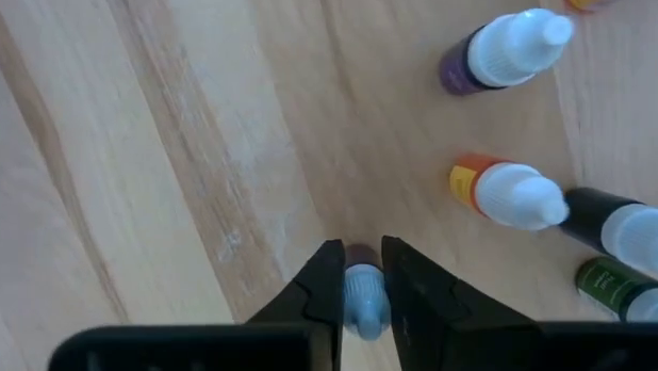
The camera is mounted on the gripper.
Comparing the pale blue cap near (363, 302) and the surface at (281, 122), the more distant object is the surface at (281, 122).
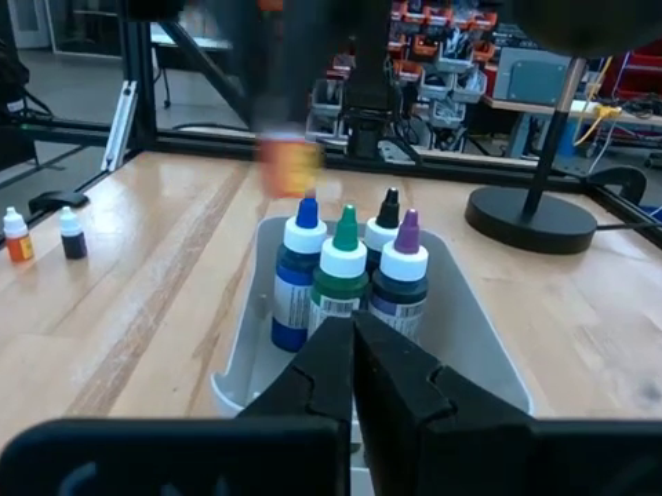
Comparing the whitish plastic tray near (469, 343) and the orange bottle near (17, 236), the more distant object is the orange bottle.
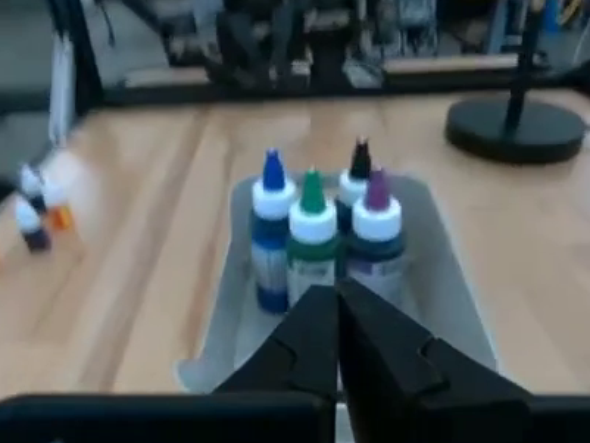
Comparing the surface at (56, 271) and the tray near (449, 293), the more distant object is the surface at (56, 271).
